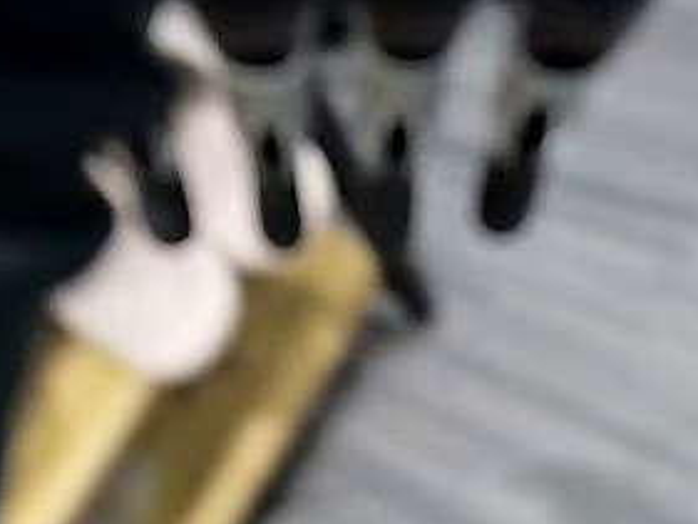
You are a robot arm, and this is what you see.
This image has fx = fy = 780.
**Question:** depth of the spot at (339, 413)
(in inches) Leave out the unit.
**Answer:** 34

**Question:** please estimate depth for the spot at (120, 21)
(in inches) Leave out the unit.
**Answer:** 3

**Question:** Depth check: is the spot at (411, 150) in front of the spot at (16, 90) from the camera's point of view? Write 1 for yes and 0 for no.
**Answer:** 0

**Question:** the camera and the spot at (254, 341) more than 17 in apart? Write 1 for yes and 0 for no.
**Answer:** 1

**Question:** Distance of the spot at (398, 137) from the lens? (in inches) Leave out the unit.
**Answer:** 8

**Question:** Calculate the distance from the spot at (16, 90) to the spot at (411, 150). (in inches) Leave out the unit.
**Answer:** 5

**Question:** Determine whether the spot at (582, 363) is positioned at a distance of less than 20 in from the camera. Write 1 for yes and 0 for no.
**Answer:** 0

